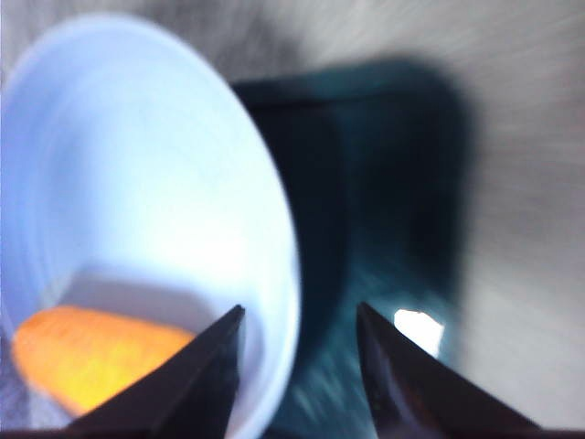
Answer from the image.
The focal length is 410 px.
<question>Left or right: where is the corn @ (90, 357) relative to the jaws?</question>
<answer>left</answer>
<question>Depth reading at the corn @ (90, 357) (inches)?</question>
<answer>7.1</answer>
